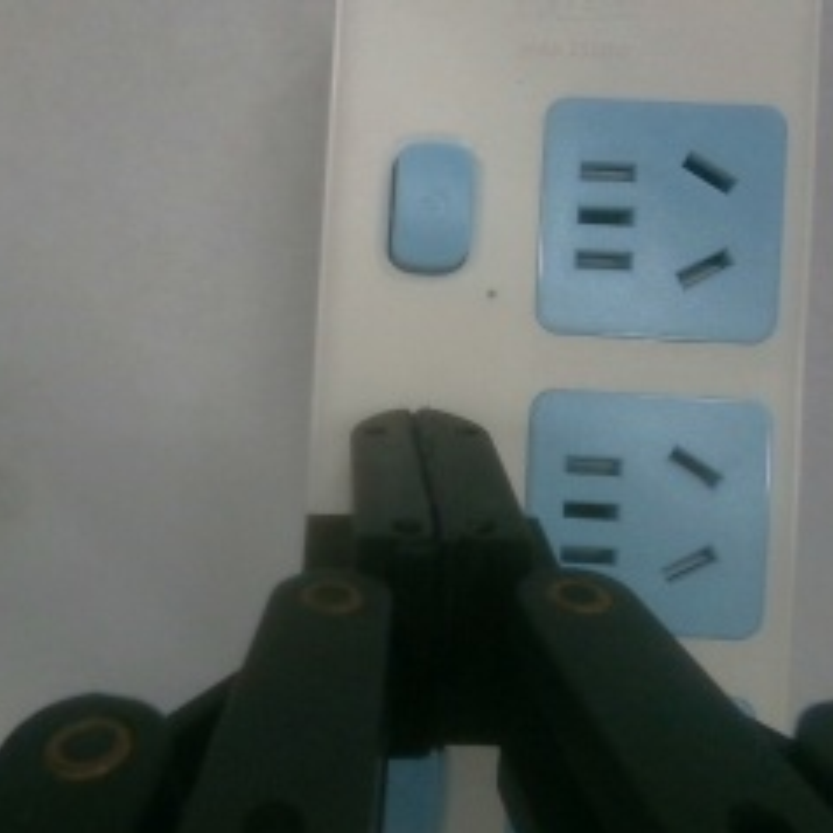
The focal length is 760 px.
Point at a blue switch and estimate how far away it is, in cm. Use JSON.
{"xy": [435, 208], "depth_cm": 10.8}
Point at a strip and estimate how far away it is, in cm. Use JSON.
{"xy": [376, 316], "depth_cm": 11.0}
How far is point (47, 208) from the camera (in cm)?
14.1
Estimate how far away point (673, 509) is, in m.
0.11
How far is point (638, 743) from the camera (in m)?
0.05
